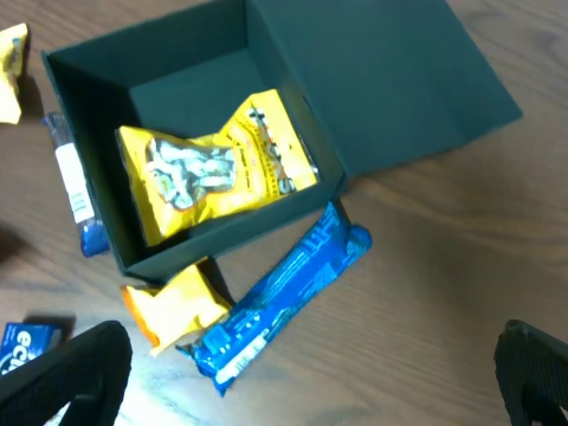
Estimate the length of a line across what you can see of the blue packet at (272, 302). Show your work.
Physical size: about 17.4 cm
Edge pixels: (200, 371), (354, 226)
Size in the image = sqrt((354 - 200)^2 + (371 - 226)^2) = 212 px
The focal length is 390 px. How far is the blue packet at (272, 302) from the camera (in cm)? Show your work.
Distance = focal length * physical size / size in the image = 390 * 17.4 / 212 = 32.0 cm
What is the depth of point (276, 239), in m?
0.359
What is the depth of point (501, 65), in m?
0.436
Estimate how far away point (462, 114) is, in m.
0.409
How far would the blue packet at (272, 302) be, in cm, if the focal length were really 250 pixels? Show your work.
Distance = focal length * physical size / size in the image = 250 * 17.4 / 212 = 20.5 cm
